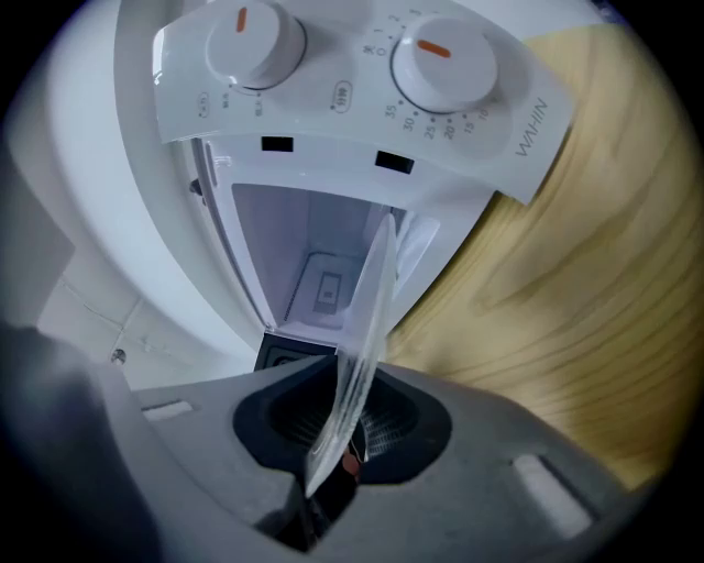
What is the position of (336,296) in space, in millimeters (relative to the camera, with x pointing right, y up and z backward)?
(-38, -43, -411)

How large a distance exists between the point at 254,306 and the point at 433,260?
10.59 inches

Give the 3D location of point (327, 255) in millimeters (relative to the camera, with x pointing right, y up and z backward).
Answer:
(-69, 68, -473)

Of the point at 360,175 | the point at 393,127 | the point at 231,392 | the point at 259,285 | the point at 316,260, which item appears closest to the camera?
the point at 231,392

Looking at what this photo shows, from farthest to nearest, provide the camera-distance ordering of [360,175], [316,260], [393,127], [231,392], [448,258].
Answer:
[316,260] → [448,258] → [360,175] → [393,127] → [231,392]

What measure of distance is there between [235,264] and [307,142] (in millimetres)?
164

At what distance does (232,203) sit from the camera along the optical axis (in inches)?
4.78

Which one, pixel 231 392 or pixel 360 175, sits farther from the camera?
pixel 360 175

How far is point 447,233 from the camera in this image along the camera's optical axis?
13.1 centimetres

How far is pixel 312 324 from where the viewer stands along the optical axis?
336 millimetres

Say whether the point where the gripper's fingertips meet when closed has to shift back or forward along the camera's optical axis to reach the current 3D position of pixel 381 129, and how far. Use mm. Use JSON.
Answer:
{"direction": "back", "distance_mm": 27}

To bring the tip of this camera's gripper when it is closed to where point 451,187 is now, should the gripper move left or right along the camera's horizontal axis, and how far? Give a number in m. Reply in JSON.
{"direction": "right", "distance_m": 0.080}

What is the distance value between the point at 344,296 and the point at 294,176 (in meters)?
0.33

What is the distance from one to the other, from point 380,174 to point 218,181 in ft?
0.43

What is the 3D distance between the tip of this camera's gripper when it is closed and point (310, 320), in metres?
0.25

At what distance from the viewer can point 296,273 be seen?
15.39 inches

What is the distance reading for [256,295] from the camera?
227 mm

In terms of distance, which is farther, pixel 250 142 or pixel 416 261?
pixel 416 261

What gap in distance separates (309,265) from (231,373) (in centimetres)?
306.8

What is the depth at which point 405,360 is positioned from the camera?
0.24 meters

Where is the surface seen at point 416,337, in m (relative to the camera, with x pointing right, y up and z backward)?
(0.092, -0.082, -0.220)

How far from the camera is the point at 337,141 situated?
87mm

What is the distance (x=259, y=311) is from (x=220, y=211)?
0.19 meters

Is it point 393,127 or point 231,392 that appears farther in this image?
point 393,127

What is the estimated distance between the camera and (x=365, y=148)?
90 mm

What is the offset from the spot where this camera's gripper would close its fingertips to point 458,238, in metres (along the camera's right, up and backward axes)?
(0.104, 0.090, -0.027)

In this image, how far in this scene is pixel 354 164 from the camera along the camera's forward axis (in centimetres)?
9.8
